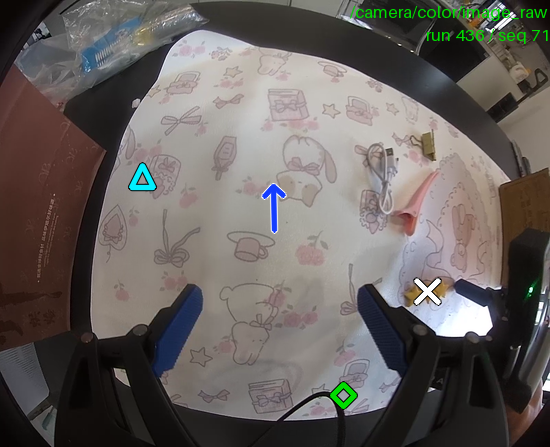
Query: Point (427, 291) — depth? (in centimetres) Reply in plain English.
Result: The estimated depth of point (427, 291) from the camera is 16.7 cm.
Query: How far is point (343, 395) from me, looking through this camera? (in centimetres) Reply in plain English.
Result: Measured from the camera, point (343, 395) is 15.1 cm away.
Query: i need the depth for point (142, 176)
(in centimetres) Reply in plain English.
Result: Point (142, 176) sits 15.1 cm from the camera.
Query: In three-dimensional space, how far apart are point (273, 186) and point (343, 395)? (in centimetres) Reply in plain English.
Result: Straight-line distance, point (273, 186) to point (343, 395): 20.8 cm.
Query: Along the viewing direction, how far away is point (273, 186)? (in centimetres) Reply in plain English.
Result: The depth of point (273, 186) is 16.5 cm.
